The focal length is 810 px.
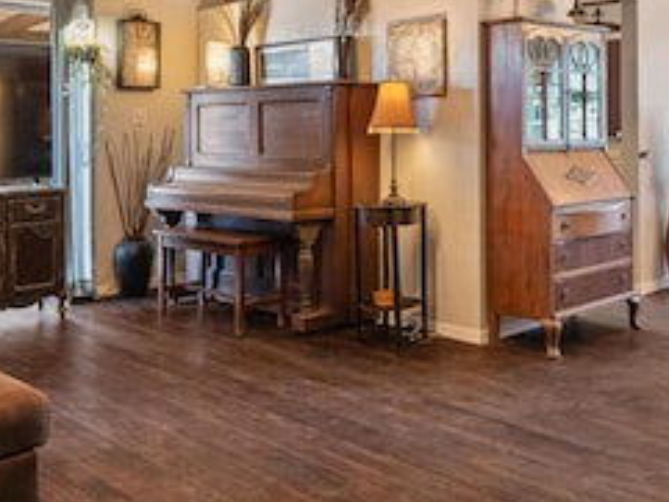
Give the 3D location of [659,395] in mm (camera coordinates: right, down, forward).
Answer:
(1490, 646, 3786)

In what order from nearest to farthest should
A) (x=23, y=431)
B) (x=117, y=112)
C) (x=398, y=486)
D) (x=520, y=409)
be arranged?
1. (x=23, y=431)
2. (x=398, y=486)
3. (x=520, y=409)
4. (x=117, y=112)

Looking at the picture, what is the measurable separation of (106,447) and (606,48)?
4152 millimetres

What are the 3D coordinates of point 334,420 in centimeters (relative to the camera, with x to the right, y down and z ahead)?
(0, 70, 353)

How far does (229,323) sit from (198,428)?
6.21 feet

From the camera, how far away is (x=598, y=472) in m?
2.96

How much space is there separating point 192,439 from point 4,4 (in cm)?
374

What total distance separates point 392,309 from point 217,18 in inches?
115

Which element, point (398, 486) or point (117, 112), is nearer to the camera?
point (398, 486)

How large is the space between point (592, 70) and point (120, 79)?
338 centimetres

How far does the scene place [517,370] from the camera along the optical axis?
167 inches

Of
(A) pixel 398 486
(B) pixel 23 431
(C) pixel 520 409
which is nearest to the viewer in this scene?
(B) pixel 23 431

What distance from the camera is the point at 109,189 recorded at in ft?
19.9

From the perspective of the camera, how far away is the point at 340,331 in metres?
5.08

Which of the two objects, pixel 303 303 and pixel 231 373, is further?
pixel 303 303

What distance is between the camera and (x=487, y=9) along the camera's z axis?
182 inches

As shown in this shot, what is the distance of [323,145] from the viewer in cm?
499

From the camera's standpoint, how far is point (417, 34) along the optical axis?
4871 millimetres

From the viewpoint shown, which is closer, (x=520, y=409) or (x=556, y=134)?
(x=520, y=409)

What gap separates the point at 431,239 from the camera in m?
5.02

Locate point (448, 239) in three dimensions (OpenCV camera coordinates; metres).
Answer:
(0.69, -0.08, 4.91)

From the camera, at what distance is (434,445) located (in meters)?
3.24

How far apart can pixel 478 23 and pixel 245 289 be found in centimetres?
227
